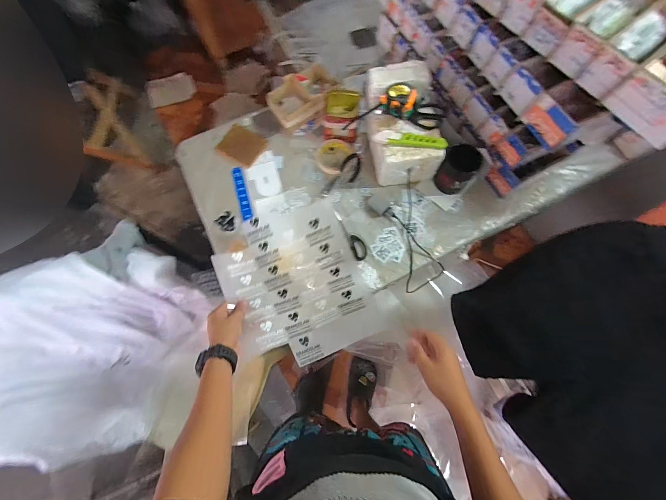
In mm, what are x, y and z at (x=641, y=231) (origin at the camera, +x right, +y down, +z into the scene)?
(561, -33, 529)

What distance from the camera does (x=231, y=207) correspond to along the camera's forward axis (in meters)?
0.741

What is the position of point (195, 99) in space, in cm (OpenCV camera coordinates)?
(-85.7, -93.2, 180.5)

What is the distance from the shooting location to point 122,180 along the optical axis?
153.5 centimetres

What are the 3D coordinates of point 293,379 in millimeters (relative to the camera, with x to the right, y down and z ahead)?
(-174, 576, 1295)

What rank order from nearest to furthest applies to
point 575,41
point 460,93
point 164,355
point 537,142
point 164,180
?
point 575,41, point 537,142, point 460,93, point 164,355, point 164,180

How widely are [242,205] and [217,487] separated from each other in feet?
1.860

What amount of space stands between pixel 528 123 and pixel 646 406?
0.571m

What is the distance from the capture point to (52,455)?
72.0 centimetres

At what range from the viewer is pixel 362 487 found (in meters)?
0.311

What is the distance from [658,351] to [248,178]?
0.924 meters

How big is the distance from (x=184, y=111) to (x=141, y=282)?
57.13 inches

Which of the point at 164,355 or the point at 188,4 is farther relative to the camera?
the point at 188,4

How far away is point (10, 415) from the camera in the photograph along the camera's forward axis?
2.117ft

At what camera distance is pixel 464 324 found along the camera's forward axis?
1.853 feet

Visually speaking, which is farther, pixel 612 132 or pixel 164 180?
pixel 164 180

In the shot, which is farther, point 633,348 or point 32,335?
point 32,335

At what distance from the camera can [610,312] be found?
565 mm

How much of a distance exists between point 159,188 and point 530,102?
1.707m

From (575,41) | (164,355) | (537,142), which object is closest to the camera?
(575,41)

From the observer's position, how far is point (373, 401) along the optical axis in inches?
49.25

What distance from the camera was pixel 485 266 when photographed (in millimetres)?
1390

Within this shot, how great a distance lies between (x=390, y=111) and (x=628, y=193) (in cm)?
99.7
